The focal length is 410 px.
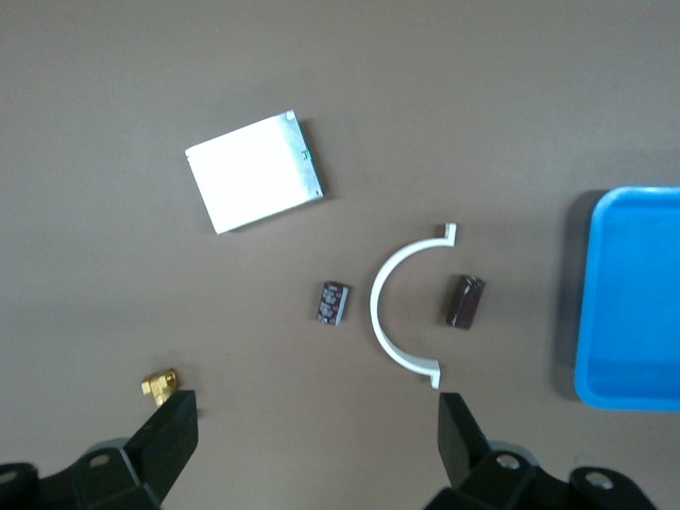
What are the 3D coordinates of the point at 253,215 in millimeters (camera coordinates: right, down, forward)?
(-102, -50, 466)

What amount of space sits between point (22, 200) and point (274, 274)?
1.077ft

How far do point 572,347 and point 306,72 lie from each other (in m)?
0.467

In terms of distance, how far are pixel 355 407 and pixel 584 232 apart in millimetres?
359

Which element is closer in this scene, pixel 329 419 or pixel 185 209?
pixel 185 209

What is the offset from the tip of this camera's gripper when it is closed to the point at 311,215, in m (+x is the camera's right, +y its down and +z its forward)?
(-0.028, -0.116, 0.337)

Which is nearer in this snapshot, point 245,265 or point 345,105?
point 345,105

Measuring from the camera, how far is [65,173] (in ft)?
1.651

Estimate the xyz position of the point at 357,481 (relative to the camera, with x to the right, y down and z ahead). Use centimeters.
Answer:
(1.9, 30.0, 55.2)

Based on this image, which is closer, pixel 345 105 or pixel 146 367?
pixel 345 105

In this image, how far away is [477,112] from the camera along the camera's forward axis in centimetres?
47.7

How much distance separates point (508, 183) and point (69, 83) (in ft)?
1.760

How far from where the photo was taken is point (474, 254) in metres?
0.501

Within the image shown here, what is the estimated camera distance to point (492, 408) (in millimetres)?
530

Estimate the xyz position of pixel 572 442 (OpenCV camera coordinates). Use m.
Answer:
(0.298, 0.239, 0.533)

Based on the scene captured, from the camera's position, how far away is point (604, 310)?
1.649 feet

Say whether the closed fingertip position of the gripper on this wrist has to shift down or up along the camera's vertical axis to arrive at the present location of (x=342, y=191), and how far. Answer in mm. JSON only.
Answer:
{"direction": "up", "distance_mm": 144}

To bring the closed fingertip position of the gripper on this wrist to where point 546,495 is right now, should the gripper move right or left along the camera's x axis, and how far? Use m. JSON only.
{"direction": "right", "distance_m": 0.060}

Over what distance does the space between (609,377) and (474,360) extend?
0.553ft

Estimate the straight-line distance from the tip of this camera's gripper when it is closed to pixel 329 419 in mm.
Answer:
403

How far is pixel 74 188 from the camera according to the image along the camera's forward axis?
50.6 centimetres

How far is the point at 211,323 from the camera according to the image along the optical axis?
526mm

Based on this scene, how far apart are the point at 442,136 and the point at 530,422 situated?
38.1cm

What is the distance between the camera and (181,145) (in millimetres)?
494

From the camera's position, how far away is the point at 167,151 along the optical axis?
495 mm
